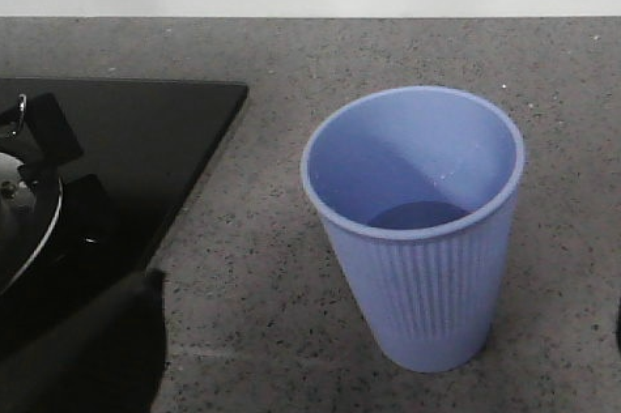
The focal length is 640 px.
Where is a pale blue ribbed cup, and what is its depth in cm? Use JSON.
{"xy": [413, 167], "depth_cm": 28.5}
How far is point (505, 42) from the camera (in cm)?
47.5
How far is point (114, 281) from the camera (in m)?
0.332
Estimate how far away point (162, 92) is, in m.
0.460
